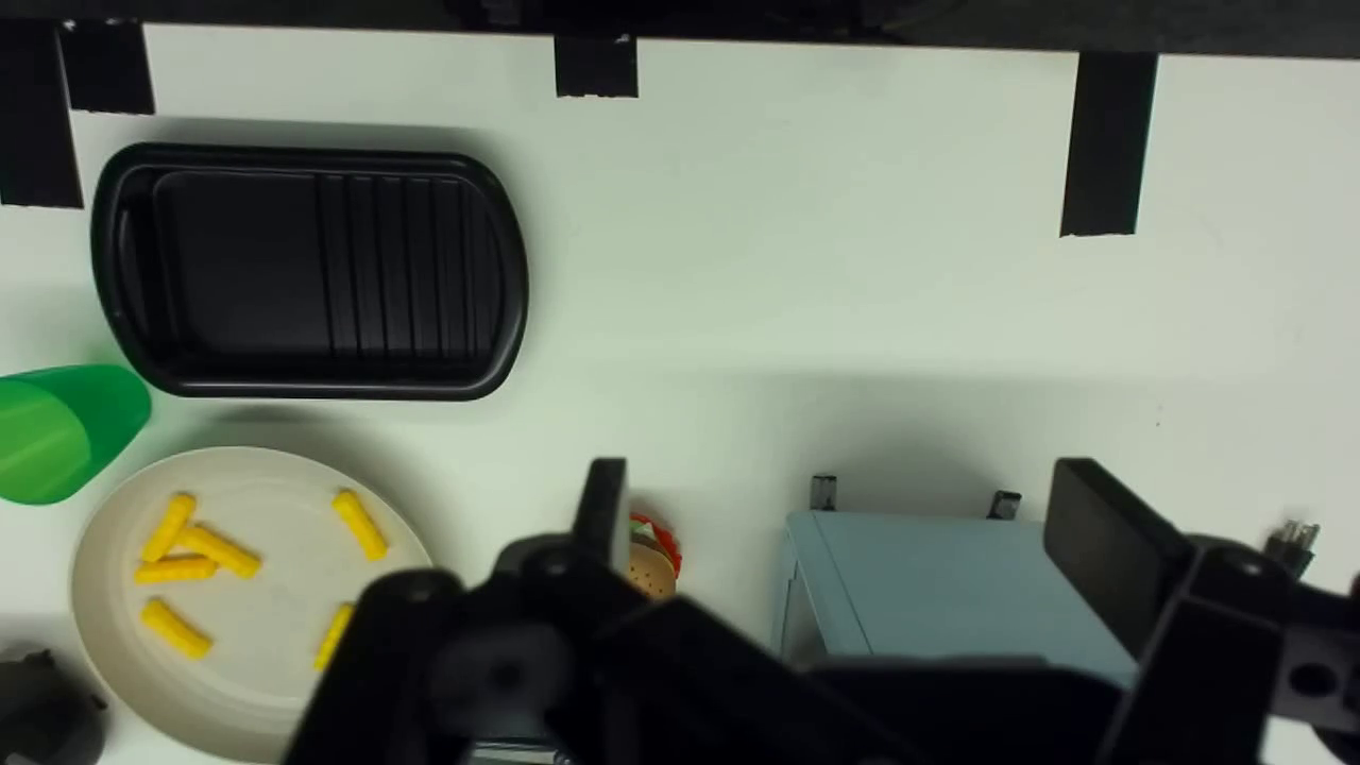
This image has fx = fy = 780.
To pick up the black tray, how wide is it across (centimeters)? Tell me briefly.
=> Maybe 15.2 cm.
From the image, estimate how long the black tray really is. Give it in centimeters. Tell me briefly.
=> Best guess, 25.7 cm.
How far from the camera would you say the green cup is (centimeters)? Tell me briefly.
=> That's 46.1 cm.
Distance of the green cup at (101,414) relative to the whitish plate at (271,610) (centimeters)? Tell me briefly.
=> Roughly 18.6 cm.
